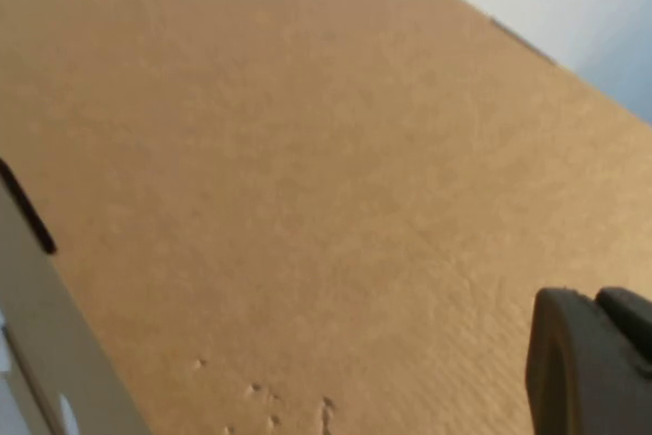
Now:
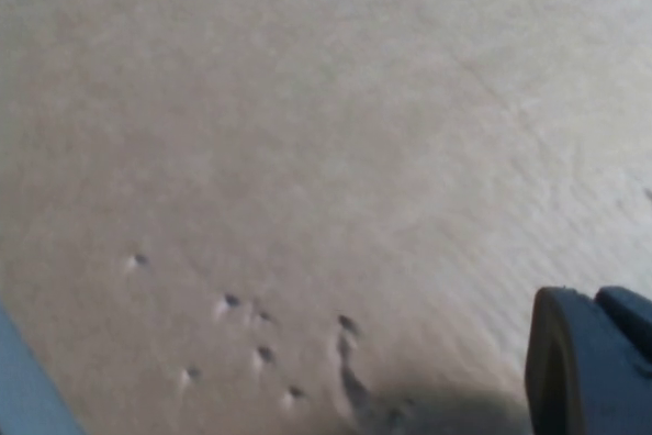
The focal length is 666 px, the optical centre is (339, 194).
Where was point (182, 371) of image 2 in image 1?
[225, 428]
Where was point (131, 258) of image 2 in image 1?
[197, 362]
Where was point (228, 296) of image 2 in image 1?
[254, 384]
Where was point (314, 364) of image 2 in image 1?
[305, 426]
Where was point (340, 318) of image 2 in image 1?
[324, 398]
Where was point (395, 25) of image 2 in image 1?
[372, 210]
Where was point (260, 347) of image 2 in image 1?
[272, 415]
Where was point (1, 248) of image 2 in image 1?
[125, 358]
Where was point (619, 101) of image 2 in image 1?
[534, 252]
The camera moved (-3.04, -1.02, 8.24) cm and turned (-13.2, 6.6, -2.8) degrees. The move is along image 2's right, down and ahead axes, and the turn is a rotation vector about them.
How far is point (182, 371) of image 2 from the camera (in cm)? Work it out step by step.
Same point in image 1: (225, 428)
Lens distortion: small
Without the rotation = (225, 428) rotated by (13.2, -6.6, 2.8) degrees = (144, 262)
Disparity in y = 262 - 371 = -109 px
Pixels from centre = 262 - 194 = 68 px
Depth = (focal length * move down - pixels from centre * move ahead) / disparity = (666 * (-1.02) - 68 * 8.24) / (-109) = (-679.32 - 560.32) / (-109) = -1239.64 / (-109) = 11.4 cm
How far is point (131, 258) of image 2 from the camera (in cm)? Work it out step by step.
Same point in image 1: (197, 362)
Lens distortion: small
Without the rotation = (197, 362) rotated by (13.2, -6.6, 2.8) degrees = (115, 199)
Disparity in y = 199 - 258 = -59 px
Pixels from centre = 199 - 194 = 5 px
Depth = (focal length * move down - pixels from centre * move ahead) / disparity = (666 * (-1.02) - 5 * 8.24) / (-59) = (-679.32 - 41.2) / (-59) = -720.52 / (-59) = 12.2 cm
